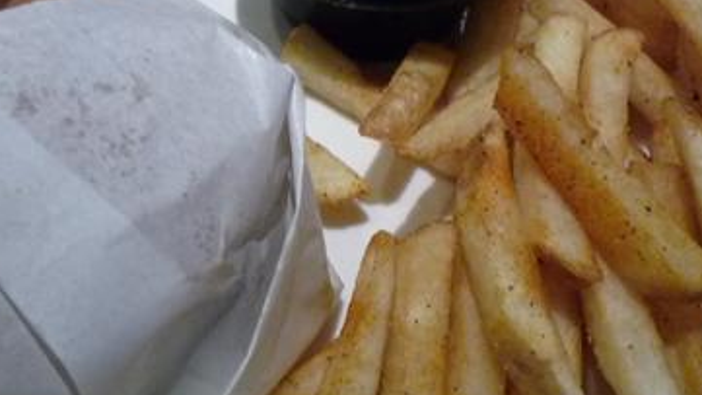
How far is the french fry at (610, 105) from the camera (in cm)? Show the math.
Opposite edges: (629, 30), (613, 158)
Real size ≈ 3.0 cm
Apparent size = √((629 - 613)² + (158 - 30)²) = 129 px
Focal length ≈ 900 px
Depth = focal length · real size / apparent size = 900 · 3.0 / 129 = 20.9 cm
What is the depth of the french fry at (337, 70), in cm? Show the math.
Opposite edges: (284, 41), (371, 109)
Real size ≈ 2.9 cm
Apparent size = √((371 - 284)² + (109 - 41)²) = 110 px
Depth = focal length · real size / apparent size = 900 · 2.9 / 110 = 23.7 cm
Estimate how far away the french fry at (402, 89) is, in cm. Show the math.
Opposite edges: (443, 45), (379, 141)
Real size ≈ 2.8 cm
Apparent size = √((443 - 379)² + (141 - 45)²) = 115 px
Depth = focal length · real size / apparent size = 900 · 2.8 / 115 = 21.9 cm
